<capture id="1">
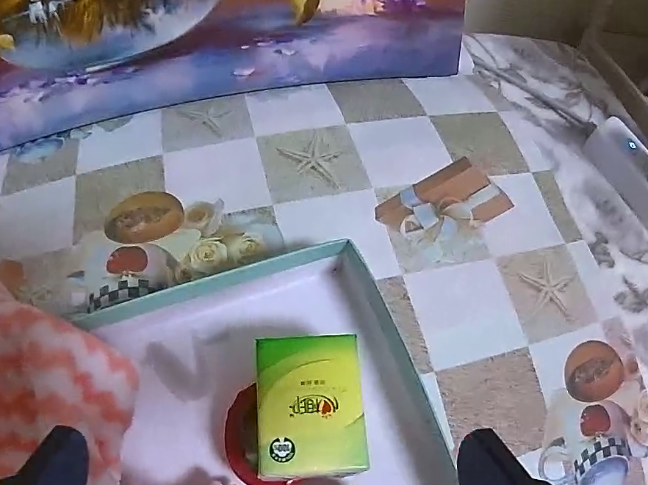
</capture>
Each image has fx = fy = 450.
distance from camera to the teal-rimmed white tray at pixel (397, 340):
21.6 cm
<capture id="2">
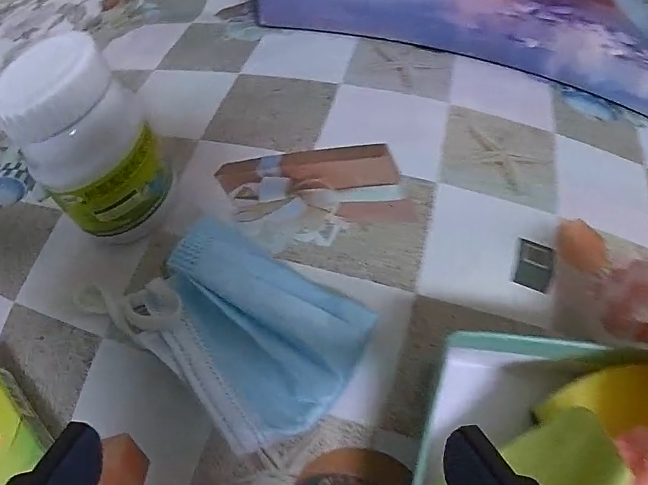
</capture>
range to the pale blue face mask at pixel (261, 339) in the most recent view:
17.1 cm
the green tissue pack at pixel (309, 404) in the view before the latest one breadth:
4.7 cm
